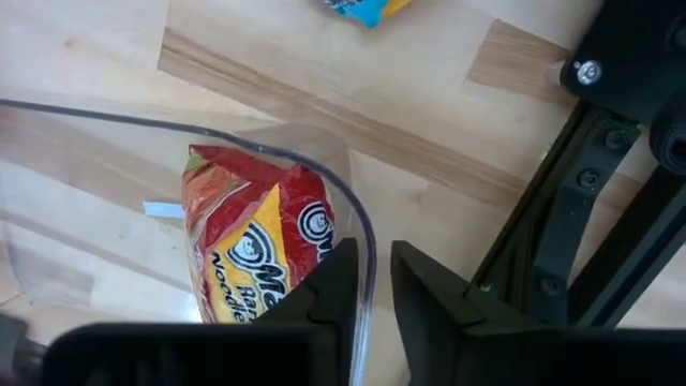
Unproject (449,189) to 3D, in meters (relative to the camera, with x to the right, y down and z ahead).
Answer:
(0.060, -0.003, 0.198)

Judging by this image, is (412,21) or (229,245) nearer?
(229,245)

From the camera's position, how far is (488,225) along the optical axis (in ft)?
0.663

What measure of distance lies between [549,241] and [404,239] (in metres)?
0.076

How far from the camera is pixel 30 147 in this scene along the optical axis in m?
0.213

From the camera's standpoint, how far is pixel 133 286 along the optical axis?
240mm

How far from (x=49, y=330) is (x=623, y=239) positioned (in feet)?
1.265

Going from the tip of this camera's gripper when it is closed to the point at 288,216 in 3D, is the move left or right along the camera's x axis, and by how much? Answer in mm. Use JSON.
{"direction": "left", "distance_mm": 29}

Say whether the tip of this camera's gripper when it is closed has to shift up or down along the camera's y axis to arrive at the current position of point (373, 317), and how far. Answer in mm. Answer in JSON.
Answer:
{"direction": "down", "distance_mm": 62}

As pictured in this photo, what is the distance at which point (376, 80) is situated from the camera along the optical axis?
18.3cm

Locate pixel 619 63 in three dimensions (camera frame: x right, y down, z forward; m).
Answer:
(0.117, -0.056, 0.147)

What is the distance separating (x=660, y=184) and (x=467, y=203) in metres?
0.094

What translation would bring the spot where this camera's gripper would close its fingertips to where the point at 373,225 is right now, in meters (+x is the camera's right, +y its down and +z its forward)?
(0.008, 0.000, 0.099)

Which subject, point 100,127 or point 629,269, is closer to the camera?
point 629,269

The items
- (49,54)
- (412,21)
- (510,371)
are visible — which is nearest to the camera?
(510,371)

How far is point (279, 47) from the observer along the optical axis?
182 millimetres

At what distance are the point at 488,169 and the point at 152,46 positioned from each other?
19.5 cm

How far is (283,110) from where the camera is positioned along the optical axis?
0.192 meters

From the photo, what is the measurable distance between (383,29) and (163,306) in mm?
227

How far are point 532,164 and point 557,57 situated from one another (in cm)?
5.5

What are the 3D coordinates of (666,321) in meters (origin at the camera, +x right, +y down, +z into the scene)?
(0.195, 0.076, 0.210)

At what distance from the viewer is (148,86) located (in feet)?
0.638

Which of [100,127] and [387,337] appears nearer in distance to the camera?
[100,127]

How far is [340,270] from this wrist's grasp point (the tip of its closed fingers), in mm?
31

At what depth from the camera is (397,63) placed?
17.9 cm

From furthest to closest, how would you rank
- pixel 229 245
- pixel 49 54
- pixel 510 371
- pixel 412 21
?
1. pixel 49 54
2. pixel 412 21
3. pixel 229 245
4. pixel 510 371

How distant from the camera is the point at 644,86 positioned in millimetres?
148
